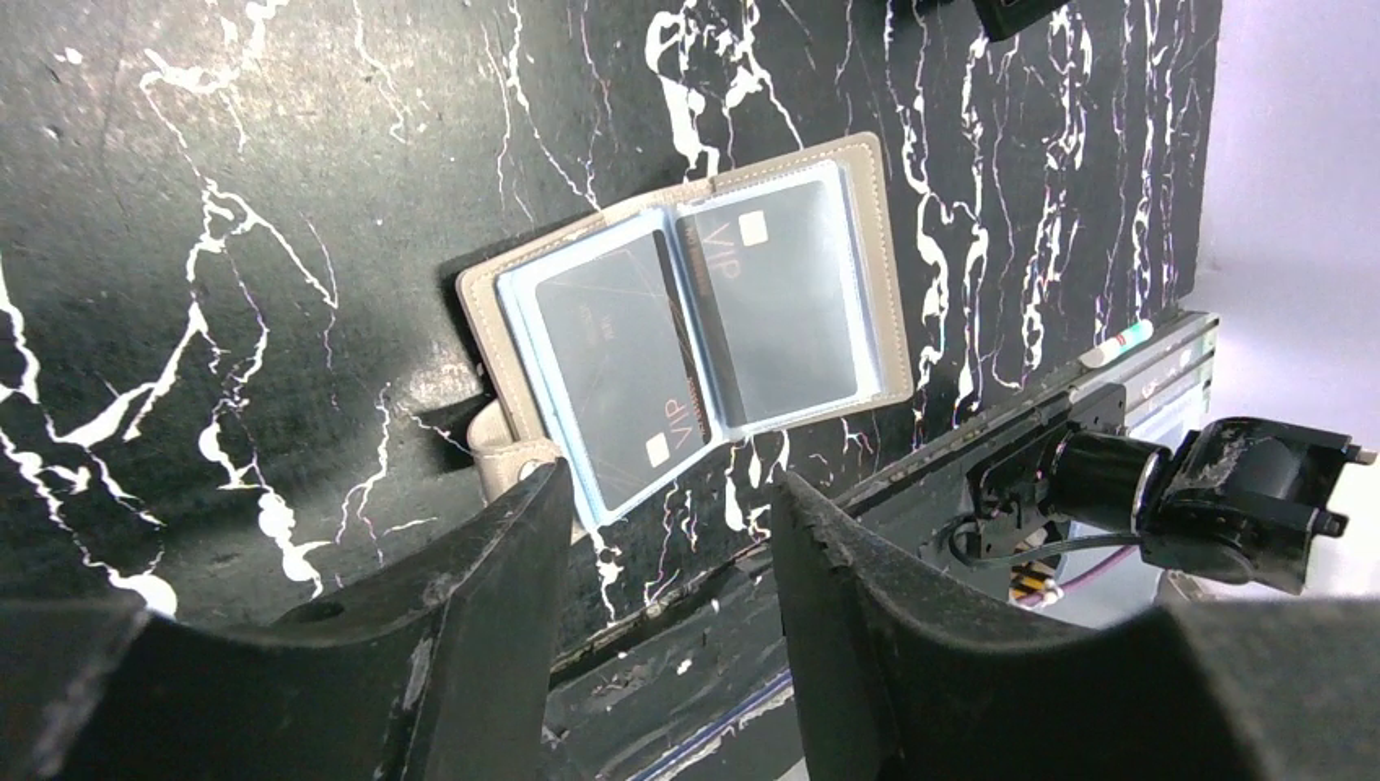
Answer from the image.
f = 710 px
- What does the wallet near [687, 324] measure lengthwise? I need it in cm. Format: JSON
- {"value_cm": 15.8}
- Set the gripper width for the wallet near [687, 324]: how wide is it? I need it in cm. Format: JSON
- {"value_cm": 9.9}
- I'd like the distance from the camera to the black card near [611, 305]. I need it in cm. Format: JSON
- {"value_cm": 22.9}
